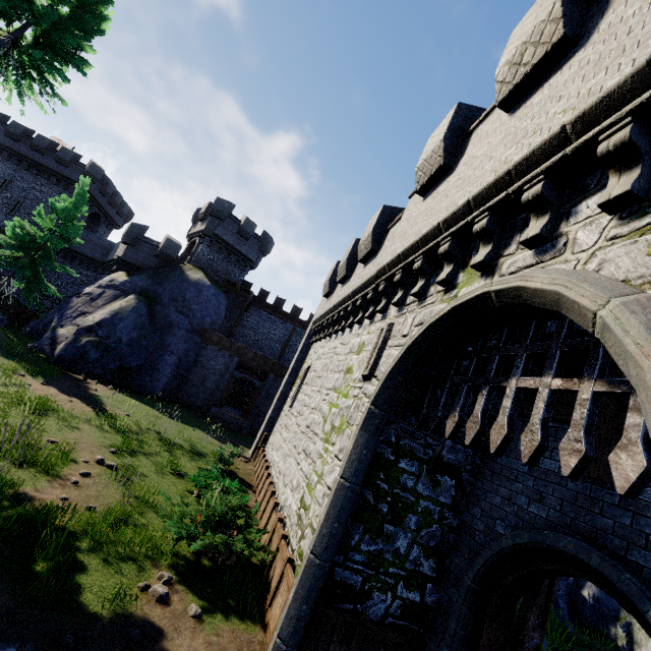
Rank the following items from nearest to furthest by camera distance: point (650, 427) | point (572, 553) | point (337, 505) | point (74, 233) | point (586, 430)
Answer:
point (650, 427)
point (586, 430)
point (572, 553)
point (337, 505)
point (74, 233)

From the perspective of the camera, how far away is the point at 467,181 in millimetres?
6336

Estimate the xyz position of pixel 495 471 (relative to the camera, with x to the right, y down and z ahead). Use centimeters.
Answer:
(335, 287, 639)

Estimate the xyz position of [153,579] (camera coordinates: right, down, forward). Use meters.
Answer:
(-3.25, 4.78, 6.13)

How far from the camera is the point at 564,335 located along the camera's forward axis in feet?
13.2

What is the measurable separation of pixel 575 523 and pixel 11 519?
908 centimetres

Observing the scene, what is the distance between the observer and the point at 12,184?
110 ft

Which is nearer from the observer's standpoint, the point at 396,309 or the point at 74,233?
the point at 396,309

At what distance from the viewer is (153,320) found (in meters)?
23.7

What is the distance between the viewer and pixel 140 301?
2311 cm

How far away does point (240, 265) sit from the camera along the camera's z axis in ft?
105

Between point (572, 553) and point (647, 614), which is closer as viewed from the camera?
point (647, 614)

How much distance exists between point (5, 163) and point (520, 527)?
50.3m

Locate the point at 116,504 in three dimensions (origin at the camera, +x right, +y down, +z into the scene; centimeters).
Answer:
(-485, 415, 756)

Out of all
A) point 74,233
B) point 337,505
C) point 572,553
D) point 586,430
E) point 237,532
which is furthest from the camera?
point 74,233

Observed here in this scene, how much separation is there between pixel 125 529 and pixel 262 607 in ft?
10.8

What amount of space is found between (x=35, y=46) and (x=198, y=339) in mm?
17893

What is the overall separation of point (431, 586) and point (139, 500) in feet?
24.2

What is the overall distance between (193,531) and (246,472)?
857 cm

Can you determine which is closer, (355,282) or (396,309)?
(396,309)

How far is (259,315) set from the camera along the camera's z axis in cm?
3359

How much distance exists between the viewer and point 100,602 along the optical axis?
5.14 m

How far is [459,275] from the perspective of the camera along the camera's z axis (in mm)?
5961
